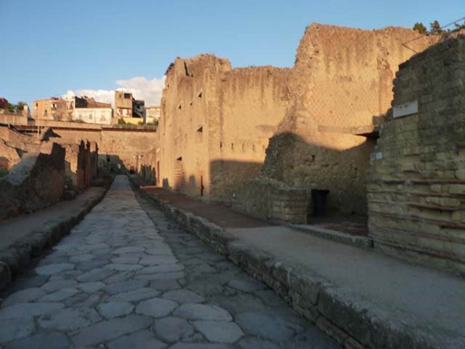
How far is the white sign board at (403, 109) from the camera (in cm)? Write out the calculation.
Endpoints: (392, 112), (418, 106)
True span: about 36.0 cm
Apparent span = sqrt((418 - 392)^2 + (112 - 106)^2) = 27 px
Focal length: about 330 px
Distance from the camera = focal length * true span / apparent span = 330 * 36.0 / 27 = 440.0 cm
